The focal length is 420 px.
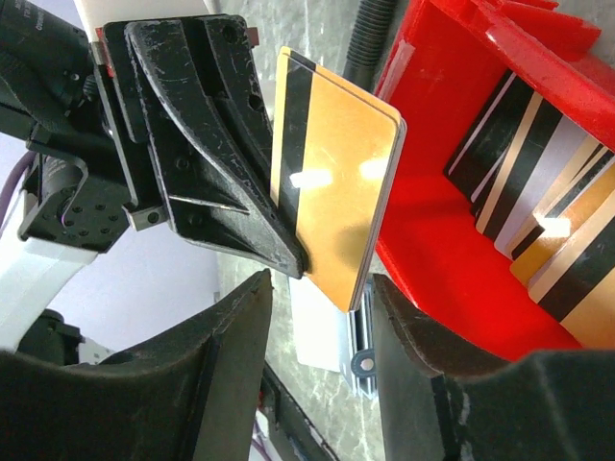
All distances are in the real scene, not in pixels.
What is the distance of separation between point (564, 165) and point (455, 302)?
0.260 feet

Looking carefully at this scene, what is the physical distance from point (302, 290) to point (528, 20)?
33.3 cm

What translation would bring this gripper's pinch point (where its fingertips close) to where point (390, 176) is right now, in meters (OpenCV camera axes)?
(0.020, -0.034, -0.027)

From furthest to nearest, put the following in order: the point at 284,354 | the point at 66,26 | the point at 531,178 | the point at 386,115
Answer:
1. the point at 284,354
2. the point at 66,26
3. the point at 531,178
4. the point at 386,115

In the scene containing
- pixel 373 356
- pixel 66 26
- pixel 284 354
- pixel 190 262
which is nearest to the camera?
pixel 66 26

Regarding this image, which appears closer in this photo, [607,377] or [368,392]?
[607,377]

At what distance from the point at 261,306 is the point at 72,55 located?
19.7 cm

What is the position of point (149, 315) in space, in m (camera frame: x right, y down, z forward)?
(-0.332, 0.179, 0.903)

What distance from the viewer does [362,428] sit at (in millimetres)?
411

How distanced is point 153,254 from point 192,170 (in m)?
0.727

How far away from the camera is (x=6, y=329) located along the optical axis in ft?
1.187

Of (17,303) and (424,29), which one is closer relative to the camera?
(424,29)

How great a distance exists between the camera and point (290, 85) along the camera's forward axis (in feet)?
0.452

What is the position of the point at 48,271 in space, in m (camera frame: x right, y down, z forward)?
(-0.193, 0.030, 0.324)

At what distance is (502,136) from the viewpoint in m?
0.208

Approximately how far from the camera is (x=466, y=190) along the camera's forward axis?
0.235m

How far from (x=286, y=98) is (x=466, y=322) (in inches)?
4.90

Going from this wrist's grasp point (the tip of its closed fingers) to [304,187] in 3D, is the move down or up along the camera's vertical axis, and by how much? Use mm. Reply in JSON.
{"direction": "up", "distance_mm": 34}

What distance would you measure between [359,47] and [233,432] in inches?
11.34

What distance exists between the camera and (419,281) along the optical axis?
0.195 metres

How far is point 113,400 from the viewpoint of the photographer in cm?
4.8

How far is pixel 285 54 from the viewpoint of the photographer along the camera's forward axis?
0.134 metres

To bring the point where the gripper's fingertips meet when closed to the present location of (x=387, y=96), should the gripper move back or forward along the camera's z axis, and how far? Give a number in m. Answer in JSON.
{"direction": "forward", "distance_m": 0.042}

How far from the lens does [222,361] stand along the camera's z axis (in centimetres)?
8.3

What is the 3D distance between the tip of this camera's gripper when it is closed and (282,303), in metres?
0.445

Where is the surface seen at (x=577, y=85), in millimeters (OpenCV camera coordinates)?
(77, -41, 113)

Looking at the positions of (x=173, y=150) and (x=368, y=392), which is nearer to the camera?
(x=173, y=150)
